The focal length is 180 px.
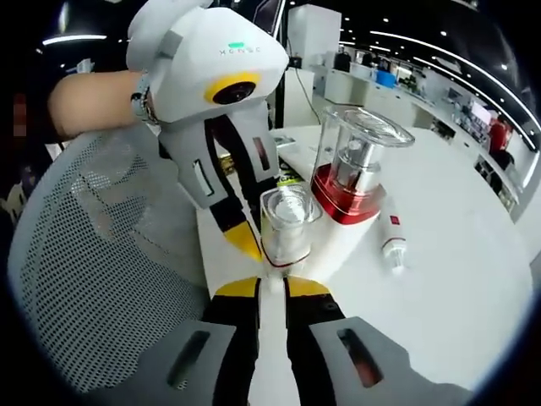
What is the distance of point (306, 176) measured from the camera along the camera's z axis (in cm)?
27.6

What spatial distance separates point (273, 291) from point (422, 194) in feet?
1.147

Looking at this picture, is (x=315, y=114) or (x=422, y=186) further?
(x=315, y=114)

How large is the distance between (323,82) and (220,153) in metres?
3.879

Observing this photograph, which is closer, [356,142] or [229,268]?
[356,142]

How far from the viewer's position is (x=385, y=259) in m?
0.185

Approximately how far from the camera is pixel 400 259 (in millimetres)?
165

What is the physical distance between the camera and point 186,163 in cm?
10.9

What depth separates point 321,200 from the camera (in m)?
0.092

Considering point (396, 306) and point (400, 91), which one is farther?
point (400, 91)

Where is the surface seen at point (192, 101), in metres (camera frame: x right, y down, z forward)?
(-0.035, -0.044, 0.065)

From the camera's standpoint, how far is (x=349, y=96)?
115.41 inches

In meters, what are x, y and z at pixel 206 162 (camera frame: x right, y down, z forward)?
(-0.045, -0.026, 0.115)

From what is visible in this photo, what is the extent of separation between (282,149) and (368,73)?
10.802 feet

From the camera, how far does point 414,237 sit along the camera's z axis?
0.208 m

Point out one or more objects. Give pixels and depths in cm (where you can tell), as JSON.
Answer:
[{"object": "small clear jar", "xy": [287, 224]}, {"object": "tube", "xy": [393, 244], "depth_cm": 17.5}, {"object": "red-based bottle", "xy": [360, 165], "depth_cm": 7.2}]

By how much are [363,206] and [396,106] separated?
9.194 feet

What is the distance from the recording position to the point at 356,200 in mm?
80
